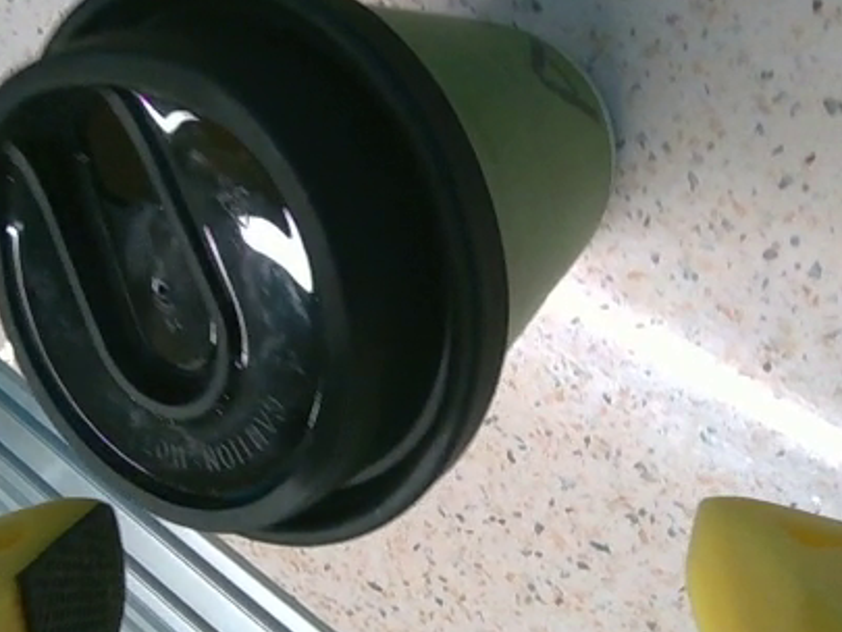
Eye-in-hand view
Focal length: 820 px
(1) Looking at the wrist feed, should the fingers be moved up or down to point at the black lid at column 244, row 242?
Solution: up
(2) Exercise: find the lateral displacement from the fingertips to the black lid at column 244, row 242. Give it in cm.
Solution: 1.8 left
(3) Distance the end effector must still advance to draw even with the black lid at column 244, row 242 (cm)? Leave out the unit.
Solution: 1.7
